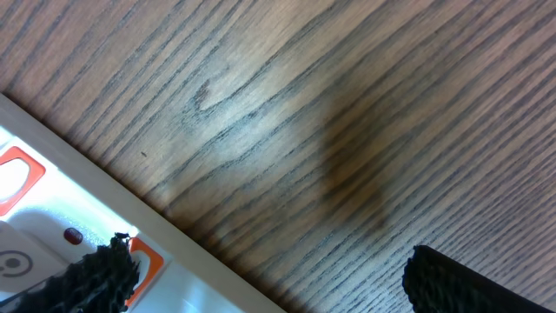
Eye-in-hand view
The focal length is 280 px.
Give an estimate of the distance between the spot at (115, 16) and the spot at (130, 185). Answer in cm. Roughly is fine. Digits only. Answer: 7
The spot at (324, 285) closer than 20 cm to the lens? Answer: Yep.
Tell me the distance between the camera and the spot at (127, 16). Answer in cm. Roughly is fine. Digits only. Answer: 11
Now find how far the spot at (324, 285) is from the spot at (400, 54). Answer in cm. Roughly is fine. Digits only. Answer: 10
